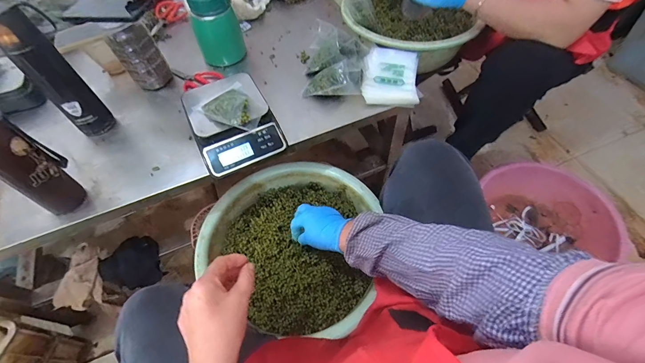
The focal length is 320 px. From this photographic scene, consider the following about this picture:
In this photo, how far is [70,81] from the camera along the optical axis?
0.58m

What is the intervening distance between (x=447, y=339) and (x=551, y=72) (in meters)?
0.90

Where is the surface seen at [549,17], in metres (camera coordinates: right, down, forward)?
(0.475, -0.344, 0.661)

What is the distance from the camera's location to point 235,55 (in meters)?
0.77

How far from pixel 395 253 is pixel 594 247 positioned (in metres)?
0.95

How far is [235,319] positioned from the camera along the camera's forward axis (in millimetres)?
330

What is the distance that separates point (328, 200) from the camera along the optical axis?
2.319 feet

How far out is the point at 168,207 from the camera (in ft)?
3.52

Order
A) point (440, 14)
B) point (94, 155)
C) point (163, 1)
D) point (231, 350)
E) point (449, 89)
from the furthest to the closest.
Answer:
point (449, 89)
point (163, 1)
point (440, 14)
point (94, 155)
point (231, 350)

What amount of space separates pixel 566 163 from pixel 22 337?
62.22 inches

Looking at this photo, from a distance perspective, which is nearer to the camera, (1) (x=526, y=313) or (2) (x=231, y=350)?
(1) (x=526, y=313)

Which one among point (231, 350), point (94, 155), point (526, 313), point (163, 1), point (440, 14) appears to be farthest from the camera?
point (163, 1)

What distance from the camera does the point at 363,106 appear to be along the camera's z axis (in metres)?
0.66

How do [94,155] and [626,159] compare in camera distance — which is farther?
[626,159]

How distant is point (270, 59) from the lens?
0.77m

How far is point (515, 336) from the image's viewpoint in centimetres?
26.3

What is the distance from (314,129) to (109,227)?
0.82 meters

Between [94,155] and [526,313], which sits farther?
[94,155]

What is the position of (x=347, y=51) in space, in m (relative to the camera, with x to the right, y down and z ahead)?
(0.054, -0.279, 0.677)

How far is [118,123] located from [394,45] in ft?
2.12

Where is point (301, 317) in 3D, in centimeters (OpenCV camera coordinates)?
(-3.9, 25.1, 58.3)

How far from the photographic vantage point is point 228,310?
0.33 meters

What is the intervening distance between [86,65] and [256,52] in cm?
42.9
